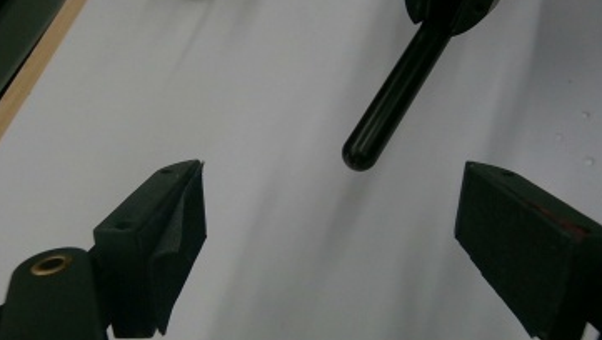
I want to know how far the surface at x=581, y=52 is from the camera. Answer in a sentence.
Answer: Measured from the camera, the surface at x=581, y=52 is 6.9 inches away.
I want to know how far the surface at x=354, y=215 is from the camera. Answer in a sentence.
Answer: Measured from the camera, the surface at x=354, y=215 is 7.1 inches away.
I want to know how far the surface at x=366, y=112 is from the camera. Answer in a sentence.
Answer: Measured from the camera, the surface at x=366, y=112 is 4.7 inches away.
